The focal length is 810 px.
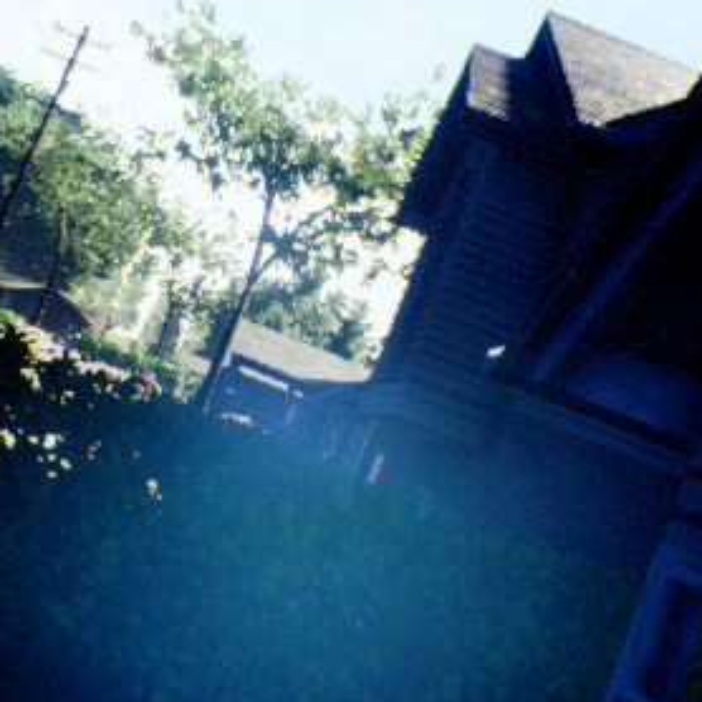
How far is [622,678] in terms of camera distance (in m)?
3.04

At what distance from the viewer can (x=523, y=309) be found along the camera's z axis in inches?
404

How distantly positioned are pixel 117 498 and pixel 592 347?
3829 millimetres

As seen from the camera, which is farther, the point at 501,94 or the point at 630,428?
the point at 501,94

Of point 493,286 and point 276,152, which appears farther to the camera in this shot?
point 276,152

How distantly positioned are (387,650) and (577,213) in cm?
629

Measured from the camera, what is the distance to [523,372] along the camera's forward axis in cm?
364

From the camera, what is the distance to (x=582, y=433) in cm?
969

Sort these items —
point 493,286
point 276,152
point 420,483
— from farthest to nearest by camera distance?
point 276,152, point 420,483, point 493,286

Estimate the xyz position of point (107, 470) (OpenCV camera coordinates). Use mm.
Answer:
(-1772, 855, 5704)

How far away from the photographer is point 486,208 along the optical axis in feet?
33.8

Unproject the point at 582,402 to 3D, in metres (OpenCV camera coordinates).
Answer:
(1.00, 0.22, 3.68)

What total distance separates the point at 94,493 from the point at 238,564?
1166mm

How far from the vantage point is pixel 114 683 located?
6.33 metres

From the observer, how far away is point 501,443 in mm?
9574

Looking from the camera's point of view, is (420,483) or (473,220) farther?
(420,483)

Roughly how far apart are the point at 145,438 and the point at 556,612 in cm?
328

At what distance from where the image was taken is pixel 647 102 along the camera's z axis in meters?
11.9

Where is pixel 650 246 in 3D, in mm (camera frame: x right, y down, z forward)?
(1025, -371, 2903)

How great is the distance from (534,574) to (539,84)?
8141mm

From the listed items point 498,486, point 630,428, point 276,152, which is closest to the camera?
point 630,428

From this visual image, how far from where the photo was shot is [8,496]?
18.4 ft

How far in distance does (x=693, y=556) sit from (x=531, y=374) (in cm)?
99
